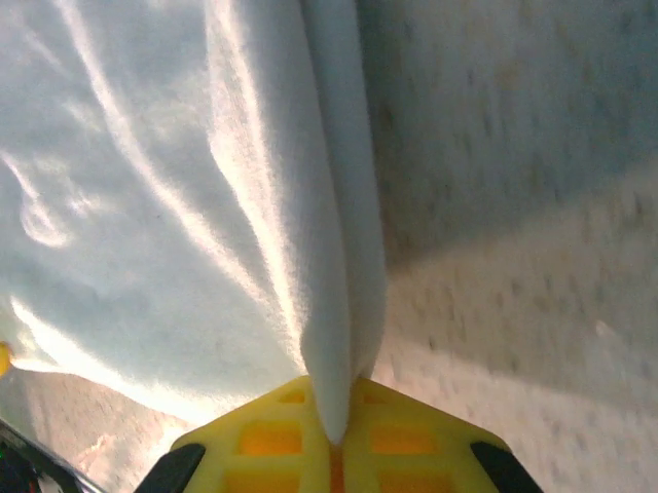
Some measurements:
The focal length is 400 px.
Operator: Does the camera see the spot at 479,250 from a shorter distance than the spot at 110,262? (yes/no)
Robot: yes
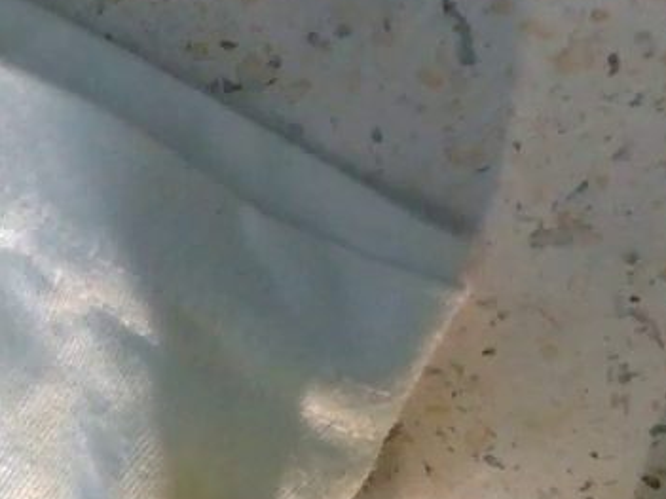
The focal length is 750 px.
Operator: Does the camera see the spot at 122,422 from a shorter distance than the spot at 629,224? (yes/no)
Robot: no
